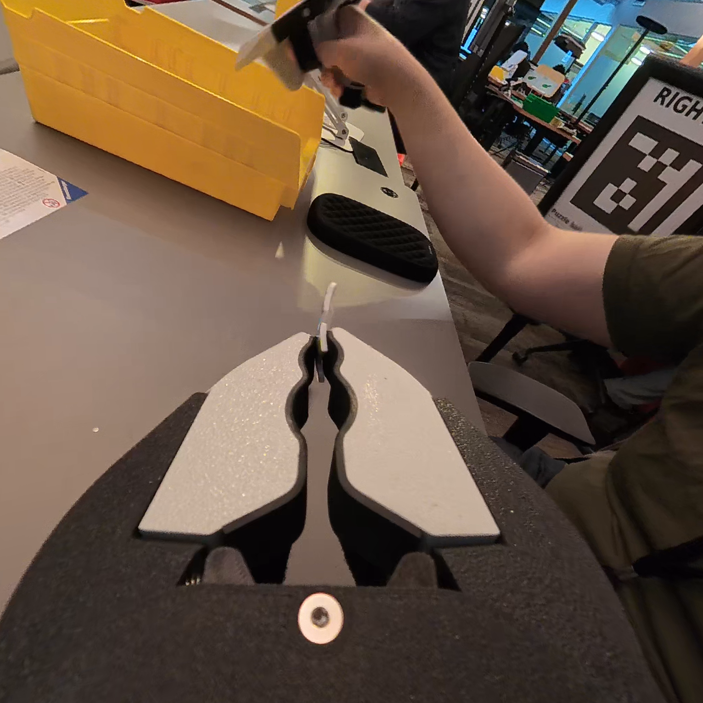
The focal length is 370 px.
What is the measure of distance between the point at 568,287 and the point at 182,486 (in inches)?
18.13

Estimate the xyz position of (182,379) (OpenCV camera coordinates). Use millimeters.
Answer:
(-116, 19, 243)

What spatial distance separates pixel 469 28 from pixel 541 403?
2499mm

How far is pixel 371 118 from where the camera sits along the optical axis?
1.159 m

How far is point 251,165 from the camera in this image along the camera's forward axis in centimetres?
38.3

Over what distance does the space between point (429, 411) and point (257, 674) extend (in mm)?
63

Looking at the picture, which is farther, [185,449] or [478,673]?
[185,449]

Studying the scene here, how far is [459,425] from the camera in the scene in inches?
3.49

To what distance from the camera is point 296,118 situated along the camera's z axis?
0.525 meters

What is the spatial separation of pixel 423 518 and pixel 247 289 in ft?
0.990

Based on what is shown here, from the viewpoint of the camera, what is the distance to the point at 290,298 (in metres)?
0.353

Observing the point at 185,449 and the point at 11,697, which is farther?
the point at 185,449

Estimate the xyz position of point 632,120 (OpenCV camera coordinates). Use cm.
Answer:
(46.0, -38.2, 65.8)

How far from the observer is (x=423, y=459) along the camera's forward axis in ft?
0.258

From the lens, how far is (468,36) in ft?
7.140

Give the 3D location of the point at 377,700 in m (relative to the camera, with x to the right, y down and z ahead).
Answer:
(0.003, 0.040, 0.042)

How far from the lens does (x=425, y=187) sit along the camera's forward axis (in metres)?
0.466

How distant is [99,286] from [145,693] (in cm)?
29.3

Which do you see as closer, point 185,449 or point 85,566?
point 85,566

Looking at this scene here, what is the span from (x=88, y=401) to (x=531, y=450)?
1.810 feet

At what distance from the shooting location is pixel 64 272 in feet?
0.849
